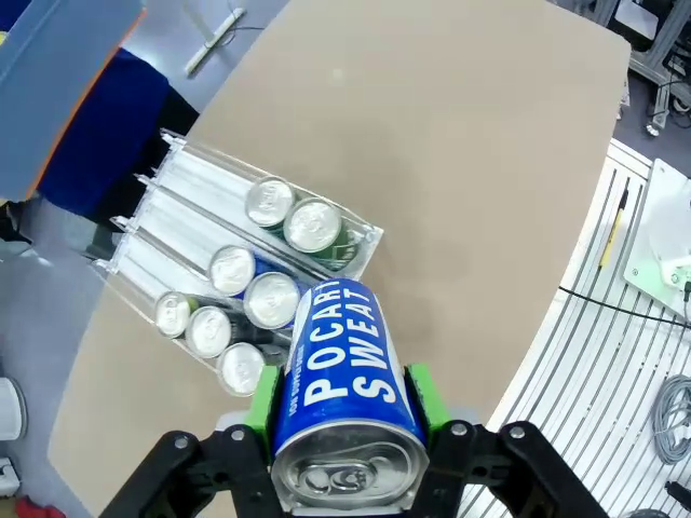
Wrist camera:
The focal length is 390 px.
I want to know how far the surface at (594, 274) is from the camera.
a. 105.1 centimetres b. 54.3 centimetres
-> b
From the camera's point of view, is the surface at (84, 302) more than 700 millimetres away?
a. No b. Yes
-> b
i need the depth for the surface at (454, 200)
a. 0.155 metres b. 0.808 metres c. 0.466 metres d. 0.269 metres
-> c
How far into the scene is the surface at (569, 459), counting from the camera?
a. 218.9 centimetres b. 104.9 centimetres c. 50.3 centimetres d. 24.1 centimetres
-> c
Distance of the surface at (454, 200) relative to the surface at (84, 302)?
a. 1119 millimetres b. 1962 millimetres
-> b
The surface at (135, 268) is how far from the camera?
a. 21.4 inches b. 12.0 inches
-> a
